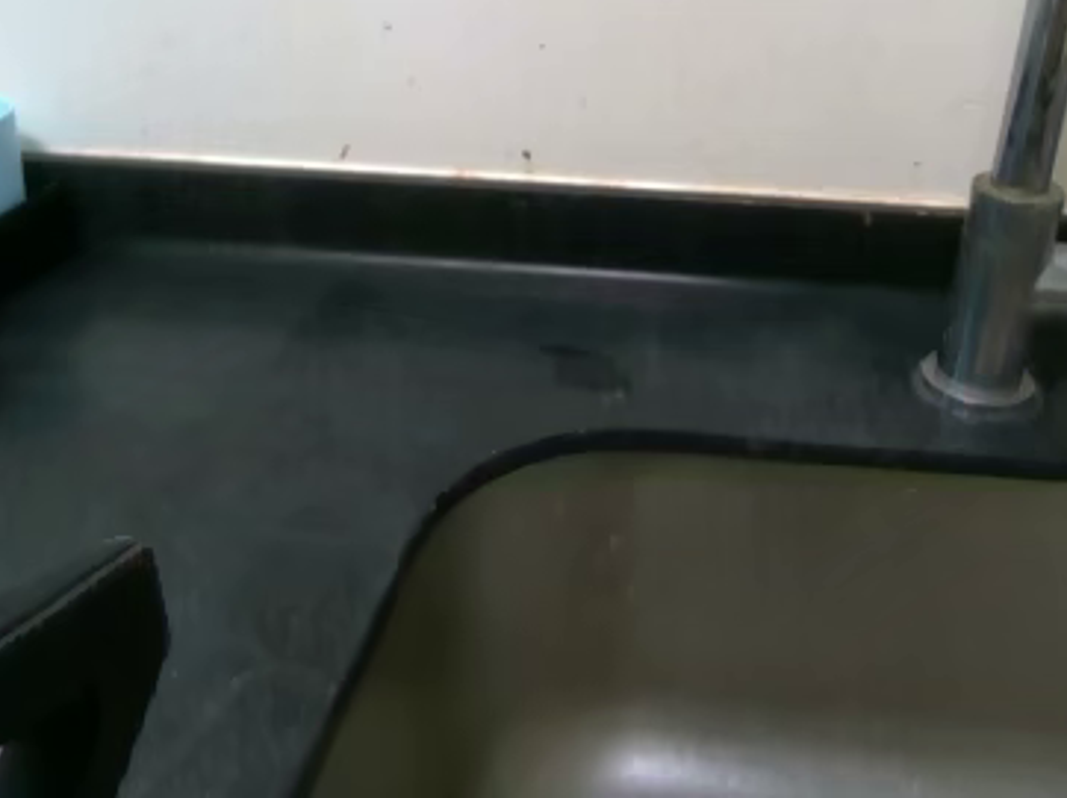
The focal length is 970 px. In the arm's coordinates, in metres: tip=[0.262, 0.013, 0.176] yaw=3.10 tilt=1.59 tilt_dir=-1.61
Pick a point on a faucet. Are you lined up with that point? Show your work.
Faucet: at (1044, 89)
Spot straight below the gripper: below the picture
Error right in the picture ≈ 0.157 m
Error up in the picture ≈ 0.303 m
Picture right, in the arm's axes = (cos(yaw), sin(yaw)) = (cos(3.10), sin(3.10)) = (-0.999, 0.042)
Picture up, in the arm's axes = (-sin(yaw), cos(yaw)) = (-0.042, -0.999)
Move = error right × picture right + error up × picture up = 0.157 × (-0.999, 0.042) + 0.303 × (-0.042, -0.999) = (-0.170, -0.296) m
Target = tip + move = (0.262, 0.013) + (-0.170, -0.296) = (0.092, -0.283) m
Length of the move = √((-0.170)² + (-0.296)²) = 0.341 m
Lined up (within 0.02 m)? 0.341 ≥ 0.02, so no
